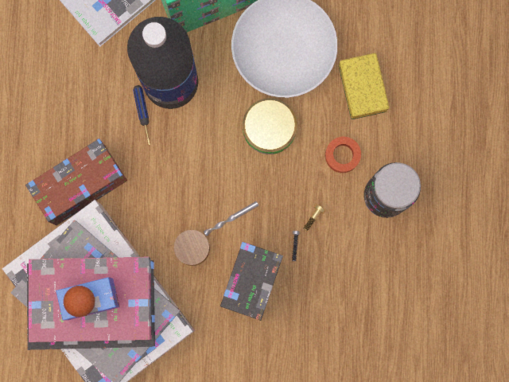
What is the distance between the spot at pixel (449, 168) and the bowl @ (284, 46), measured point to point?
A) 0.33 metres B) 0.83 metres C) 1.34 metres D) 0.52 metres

A)

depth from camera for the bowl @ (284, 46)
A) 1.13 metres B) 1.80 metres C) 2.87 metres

B)

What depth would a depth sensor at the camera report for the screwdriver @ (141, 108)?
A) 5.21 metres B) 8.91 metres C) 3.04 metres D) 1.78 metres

D)

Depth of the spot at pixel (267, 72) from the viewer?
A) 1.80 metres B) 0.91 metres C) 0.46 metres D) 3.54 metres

A)

